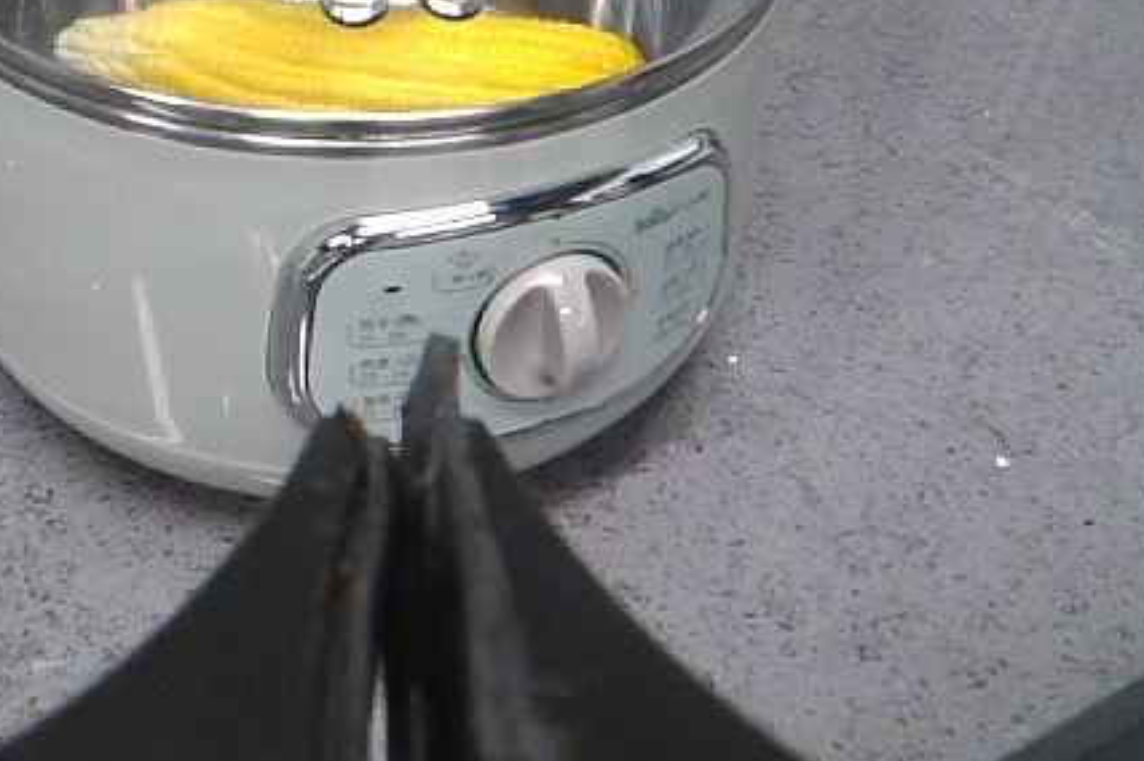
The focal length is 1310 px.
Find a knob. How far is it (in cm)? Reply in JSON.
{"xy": [550, 328], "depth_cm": 29.7}
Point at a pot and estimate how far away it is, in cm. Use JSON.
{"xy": [204, 274], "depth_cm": 29.2}
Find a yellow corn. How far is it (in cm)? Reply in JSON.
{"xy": [258, 52], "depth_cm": 38.3}
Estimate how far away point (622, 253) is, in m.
0.303
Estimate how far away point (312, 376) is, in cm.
29.9
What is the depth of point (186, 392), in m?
0.316
